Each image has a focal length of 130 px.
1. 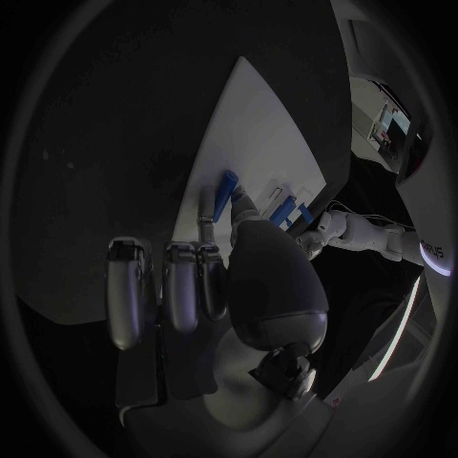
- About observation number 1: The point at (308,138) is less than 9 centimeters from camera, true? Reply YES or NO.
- NO
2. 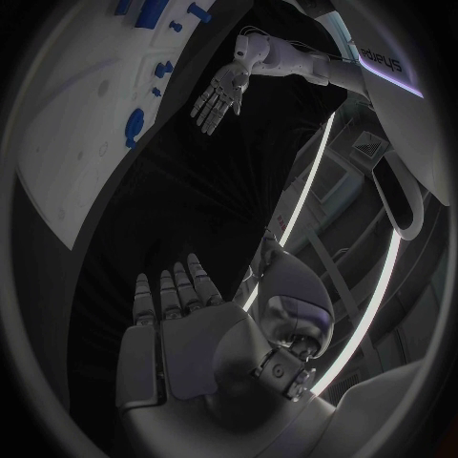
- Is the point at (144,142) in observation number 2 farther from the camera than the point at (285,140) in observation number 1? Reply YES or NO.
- YES
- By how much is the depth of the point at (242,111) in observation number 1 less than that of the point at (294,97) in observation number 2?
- 83 centimeters
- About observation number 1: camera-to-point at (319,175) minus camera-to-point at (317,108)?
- 13 centimeters
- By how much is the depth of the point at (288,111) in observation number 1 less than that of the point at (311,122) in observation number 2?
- 99 centimeters
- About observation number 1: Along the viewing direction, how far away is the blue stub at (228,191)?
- 12 centimeters
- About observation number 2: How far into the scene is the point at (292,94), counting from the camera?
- 90 centimeters
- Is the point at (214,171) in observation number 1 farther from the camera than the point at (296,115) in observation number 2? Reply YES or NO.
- NO
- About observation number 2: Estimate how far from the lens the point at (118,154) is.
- 22 centimeters
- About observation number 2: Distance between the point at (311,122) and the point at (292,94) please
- 39 centimeters
